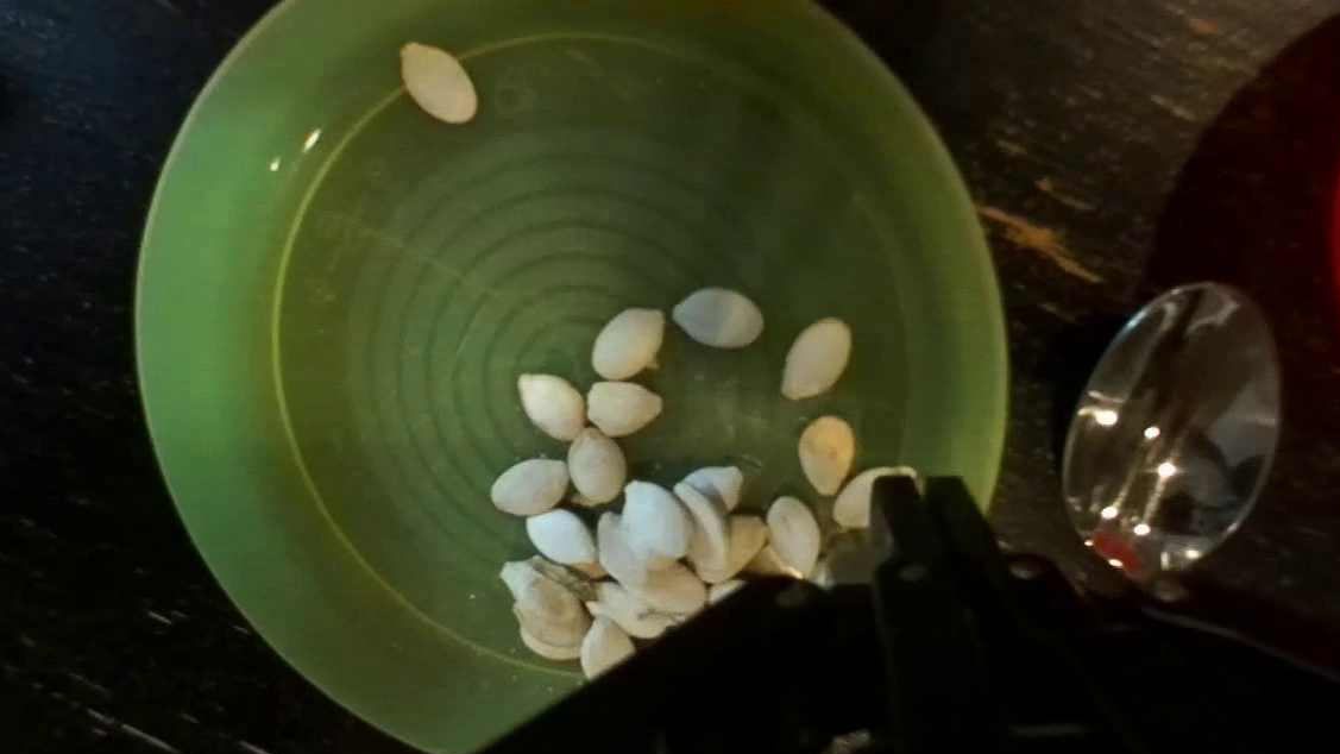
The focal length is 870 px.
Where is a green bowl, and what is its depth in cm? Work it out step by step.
Pixel: (214, 358)
Edge pixels: (164, 479), (921, 114)
Size in the image = √((921 - 164)² + (479 - 114)²) = 840 px
True size ≈ 18.6 cm
Depth = focal length · true size / size in the image = 870 · 18.6 / 840 = 19.3 cm
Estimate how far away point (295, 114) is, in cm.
18.3
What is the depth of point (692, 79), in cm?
18.3
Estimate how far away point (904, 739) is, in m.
0.086
